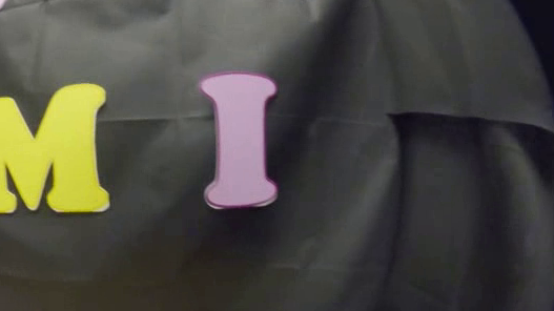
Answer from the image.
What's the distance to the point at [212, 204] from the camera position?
723 mm

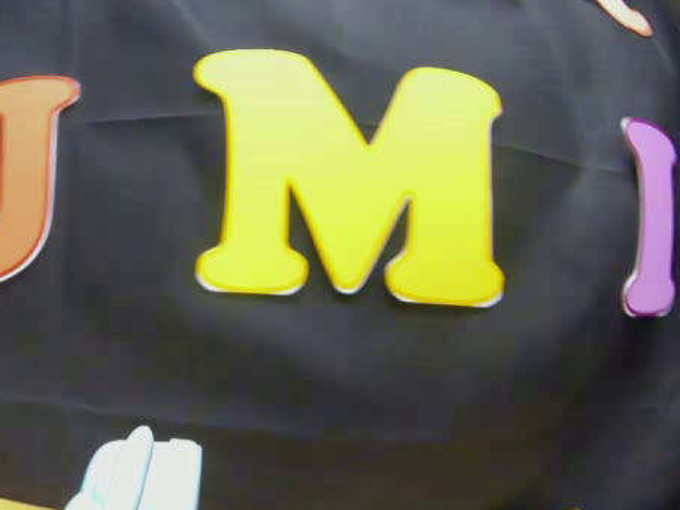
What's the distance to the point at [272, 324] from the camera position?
463 mm

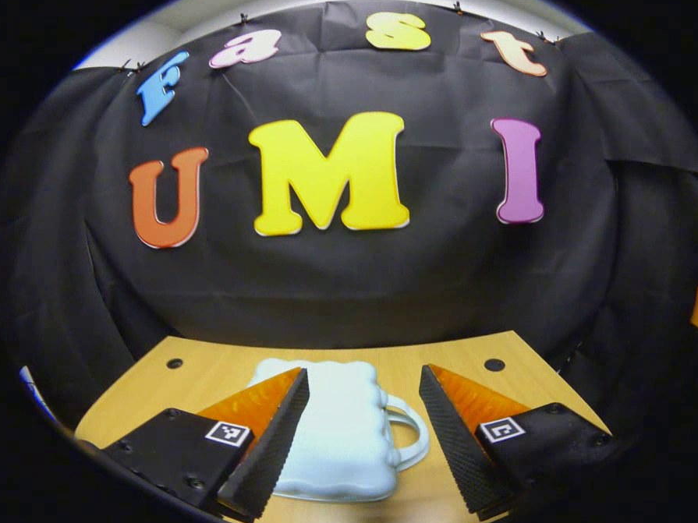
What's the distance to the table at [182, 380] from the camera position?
428 mm

